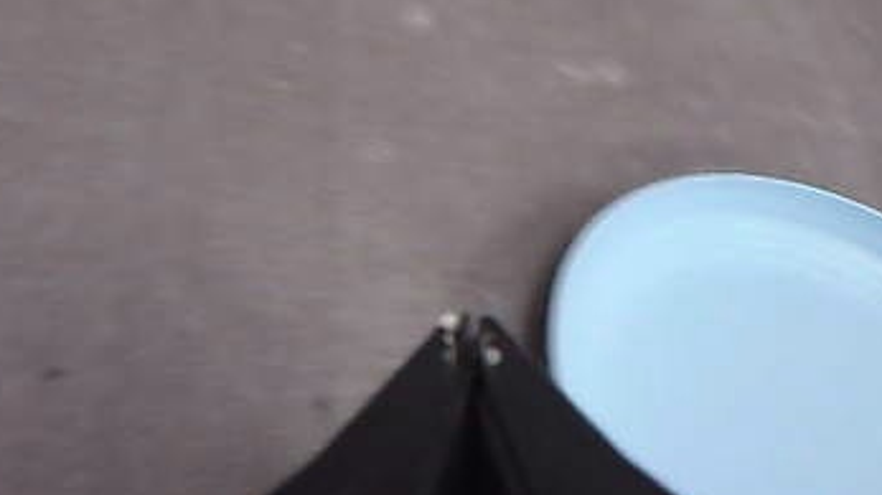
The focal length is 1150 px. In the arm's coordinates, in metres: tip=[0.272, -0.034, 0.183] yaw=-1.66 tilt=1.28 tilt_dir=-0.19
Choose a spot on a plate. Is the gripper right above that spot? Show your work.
Plate: pixel (857, 389)
Going straight down, the gripper lands: below the picture
Error right in the picture ≈ 0.186 m
Error up in the picture ≈ 0.163 m
Picture right, in the arm's axes = (cos(yaw), sin(yaw)) = (cos(-1.66), sin(-1.66)) = (-0.089, -0.996)
Picture up, in the arm's axes = (-sin(yaw), cos(yaw)) = (0.996, -0.089)
Move = error right · picture right + error up · picture up = 0.186 · (-0.089, -0.996) + 0.163 · (0.996, -0.089) = (0.146, -0.200) m
New position = tip + move = (0.272, -0.034) + (0.146, -0.200) = (0.418, -0.234) m
Length of the move = √(0.146² + (-0.200)²) = 0.248 m
Lined up (within 0.02 m)? 0.248 ≥ 0.02, so no
